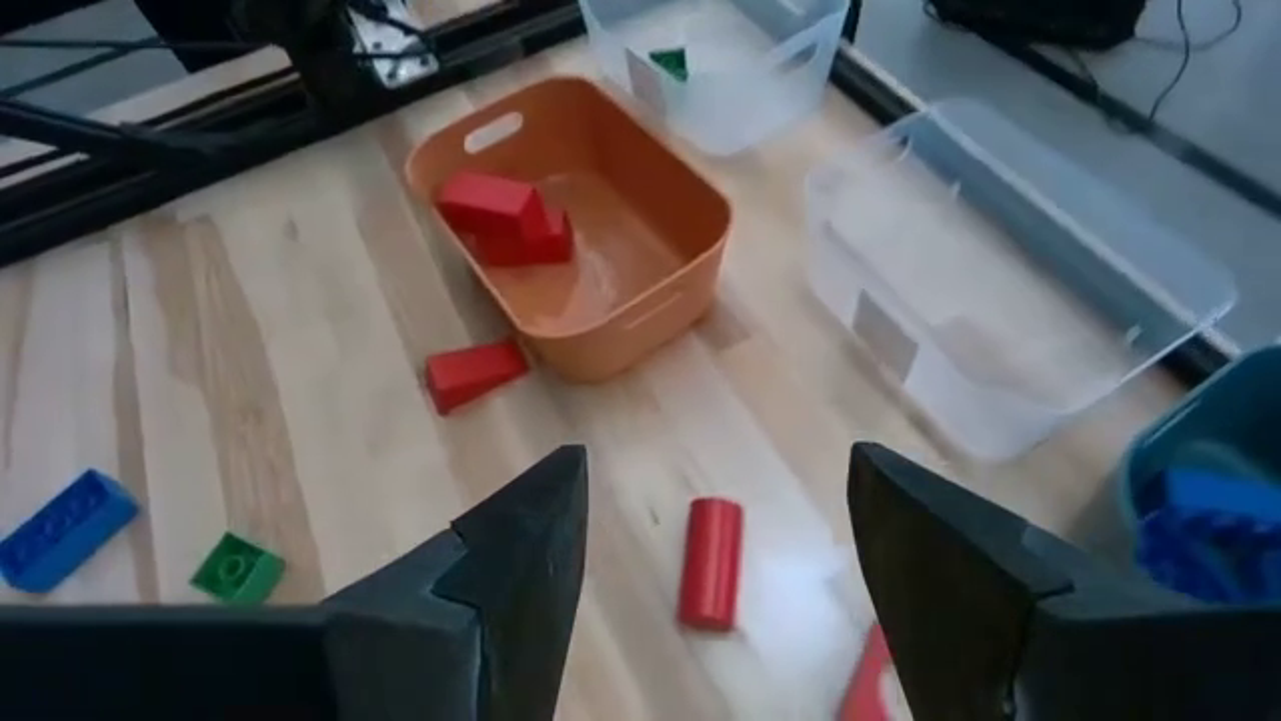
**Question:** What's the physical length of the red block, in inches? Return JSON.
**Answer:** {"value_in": 2.5}

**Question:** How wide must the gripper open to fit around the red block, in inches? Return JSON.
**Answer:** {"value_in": 1.2}

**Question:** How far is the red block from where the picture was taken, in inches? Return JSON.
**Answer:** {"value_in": 12.8}

